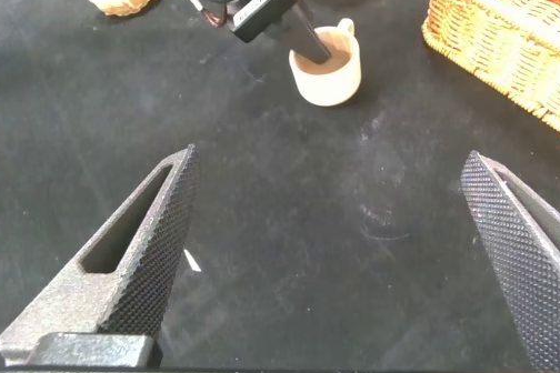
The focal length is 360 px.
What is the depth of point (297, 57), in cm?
28.7
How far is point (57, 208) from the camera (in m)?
0.319
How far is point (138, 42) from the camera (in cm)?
38.9
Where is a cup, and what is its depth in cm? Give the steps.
Position in the image: (325, 81)
Edges: (294, 77), (359, 55)
Span in pixels = sqrt((359 - 294)**2 + (77 - 55)**2) = 69 px
Real span ~ 5.3 cm
Depth = focal length * real span / span in pixels = 360 * 5.3 / 69 = 27.7 cm
